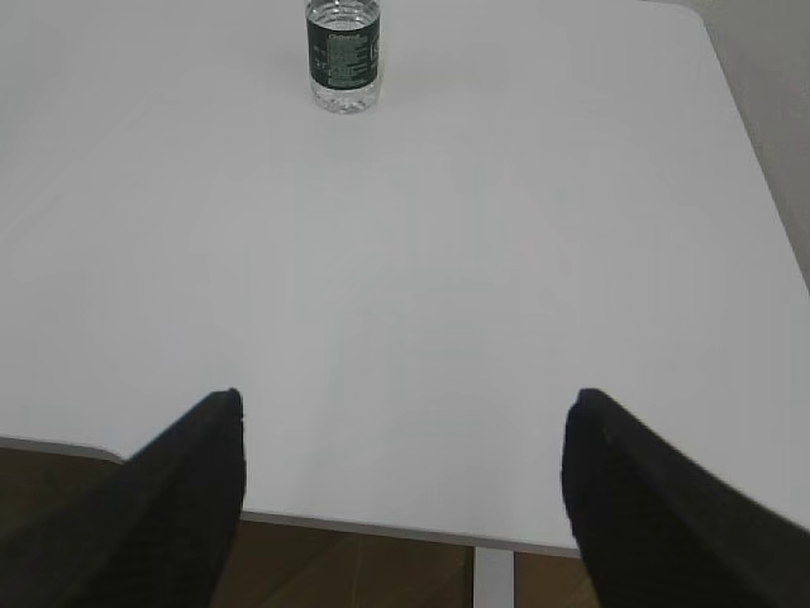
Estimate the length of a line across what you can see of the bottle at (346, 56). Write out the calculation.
Physical size ≈ 5.9 cm
Opposite edges: (307, 57), (379, 56)
Size in the image = √((379 − 307)² + (57 − 56)²) = 72 px
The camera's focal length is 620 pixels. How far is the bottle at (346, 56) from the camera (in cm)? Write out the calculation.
Distance = focal length × physical size / size in the image = 620 × 5.9 / 72 = 50.8 cm
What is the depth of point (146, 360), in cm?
37.8
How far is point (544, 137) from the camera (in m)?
0.540
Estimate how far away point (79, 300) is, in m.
0.401
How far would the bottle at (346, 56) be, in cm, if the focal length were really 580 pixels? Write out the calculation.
Distance = focal length × physical size / size in the image = 580 × 5.9 / 72 = 47.5 cm
